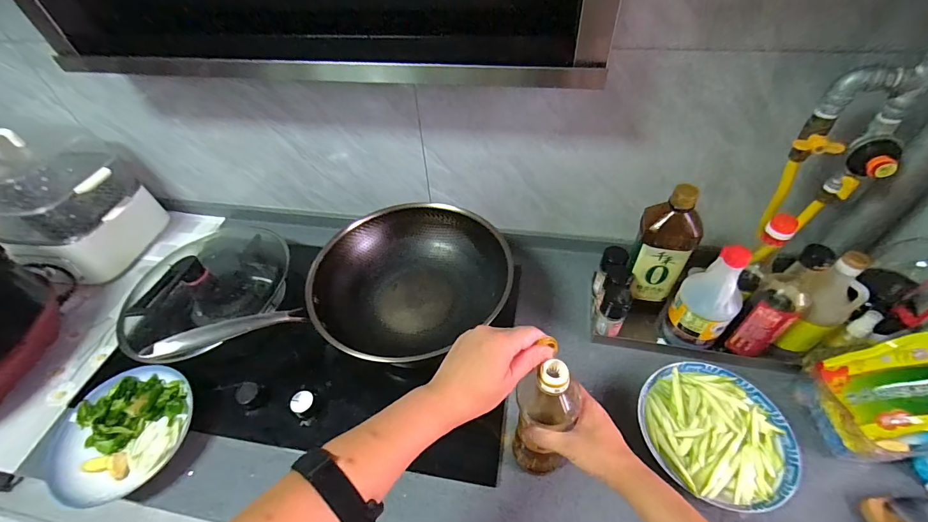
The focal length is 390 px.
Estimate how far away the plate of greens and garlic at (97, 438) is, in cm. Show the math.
Endpoints: (52, 495), (184, 375)
True size: about 28.3 cm
Size in pixels = sqrt((184 - 52)^2 + (495 - 375)^2) = 178 px
Depth = focal length * true size / size in pixels = 390 * 28.3 / 178 = 62.0 cm
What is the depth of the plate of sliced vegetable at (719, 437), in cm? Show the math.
Endpoints: (642, 436), (794, 436)
True size: about 22.4 cm
Size in pixels = 794 - 642 = 152 px
Depth = focal length * true size / size in pixels = 390 * 22.4 / 152 = 57.5 cm
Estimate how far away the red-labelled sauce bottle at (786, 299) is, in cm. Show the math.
Endpoints: (826, 246), (734, 354)
True size: about 20.9 cm
Size in pixels = sqrt((826 - 734)^2 + (354 - 246)^2) = 142 px
Depth = focal length * true size / size in pixels = 390 * 20.9 / 142 = 57.4 cm
